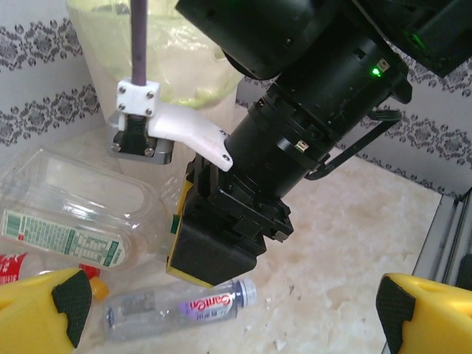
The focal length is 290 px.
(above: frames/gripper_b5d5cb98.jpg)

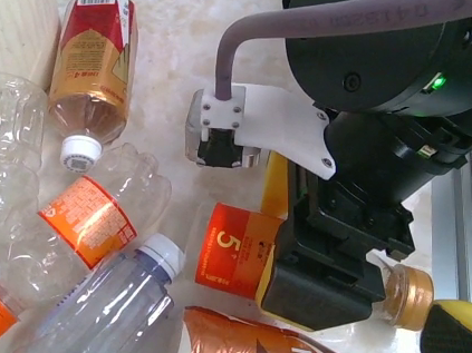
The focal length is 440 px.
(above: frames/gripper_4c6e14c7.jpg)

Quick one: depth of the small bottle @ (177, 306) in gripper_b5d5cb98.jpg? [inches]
14.7 inches.
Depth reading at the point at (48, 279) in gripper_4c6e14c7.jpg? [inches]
10.8 inches.
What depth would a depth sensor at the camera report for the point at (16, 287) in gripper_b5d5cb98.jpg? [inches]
3.0 inches.
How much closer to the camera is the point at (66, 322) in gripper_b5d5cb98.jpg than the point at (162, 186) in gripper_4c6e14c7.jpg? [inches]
9.4 inches.
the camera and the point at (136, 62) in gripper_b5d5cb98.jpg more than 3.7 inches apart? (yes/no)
Yes.
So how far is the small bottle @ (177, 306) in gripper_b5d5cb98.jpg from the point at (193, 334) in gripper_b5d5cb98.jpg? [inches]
1.6 inches.
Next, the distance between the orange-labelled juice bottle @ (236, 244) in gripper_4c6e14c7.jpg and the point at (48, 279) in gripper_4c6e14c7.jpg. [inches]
4.8 inches.
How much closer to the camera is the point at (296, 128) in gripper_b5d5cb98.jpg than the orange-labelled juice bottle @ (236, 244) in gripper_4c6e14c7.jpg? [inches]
4.4 inches.
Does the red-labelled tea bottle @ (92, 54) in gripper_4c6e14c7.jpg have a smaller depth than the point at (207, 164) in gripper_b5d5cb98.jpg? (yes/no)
No.
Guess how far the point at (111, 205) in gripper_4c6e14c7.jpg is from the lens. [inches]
11.4 inches.
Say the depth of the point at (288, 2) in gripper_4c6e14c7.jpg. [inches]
6.4 inches.
